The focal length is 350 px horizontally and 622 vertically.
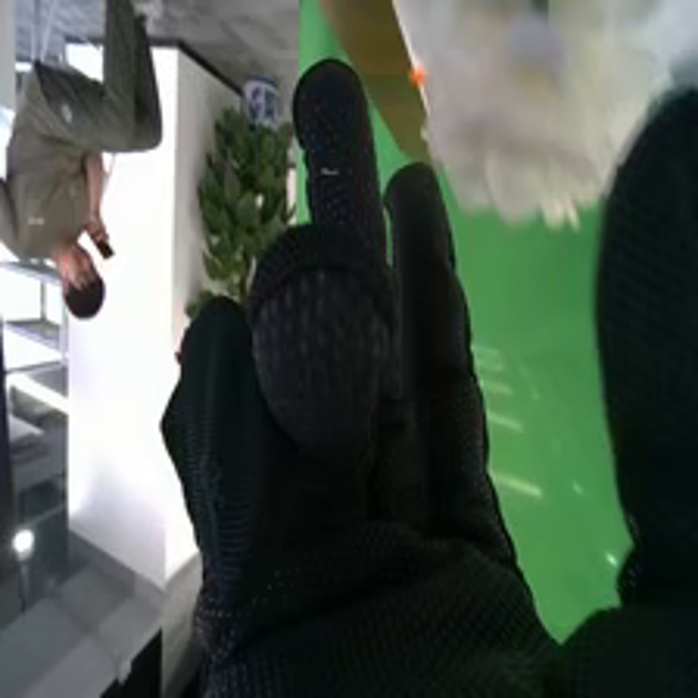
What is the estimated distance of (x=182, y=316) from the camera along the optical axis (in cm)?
256.7

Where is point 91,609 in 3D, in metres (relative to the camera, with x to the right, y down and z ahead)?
(-1.925, 1.092, 2.576)

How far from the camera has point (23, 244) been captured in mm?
1773

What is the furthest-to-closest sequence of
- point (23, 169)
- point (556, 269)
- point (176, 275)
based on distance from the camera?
point (176, 275) > point (23, 169) > point (556, 269)

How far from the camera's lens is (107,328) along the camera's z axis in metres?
2.632

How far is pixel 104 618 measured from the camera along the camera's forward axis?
2.548 metres

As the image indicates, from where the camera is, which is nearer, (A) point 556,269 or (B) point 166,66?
(A) point 556,269

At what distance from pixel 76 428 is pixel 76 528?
1.526ft

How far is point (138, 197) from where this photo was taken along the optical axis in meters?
2.499

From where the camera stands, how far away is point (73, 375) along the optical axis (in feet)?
8.990

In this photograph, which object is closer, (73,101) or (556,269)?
(556,269)

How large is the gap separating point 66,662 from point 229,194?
2056mm

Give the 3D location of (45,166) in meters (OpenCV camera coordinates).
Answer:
(-1.576, -0.519, 1.790)

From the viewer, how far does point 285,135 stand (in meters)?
2.589

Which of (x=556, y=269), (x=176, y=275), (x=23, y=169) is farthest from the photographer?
(x=176, y=275)

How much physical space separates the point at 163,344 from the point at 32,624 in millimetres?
1396

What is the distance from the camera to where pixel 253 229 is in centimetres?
262.2

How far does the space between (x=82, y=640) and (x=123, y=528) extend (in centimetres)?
46.7

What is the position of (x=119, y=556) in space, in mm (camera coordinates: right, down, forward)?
(-1817, 923, 2727)

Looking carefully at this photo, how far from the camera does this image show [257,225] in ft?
8.613

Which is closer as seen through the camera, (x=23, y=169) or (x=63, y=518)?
(x=23, y=169)

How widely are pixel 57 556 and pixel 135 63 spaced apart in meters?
2.398

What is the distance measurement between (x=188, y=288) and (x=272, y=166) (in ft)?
2.619
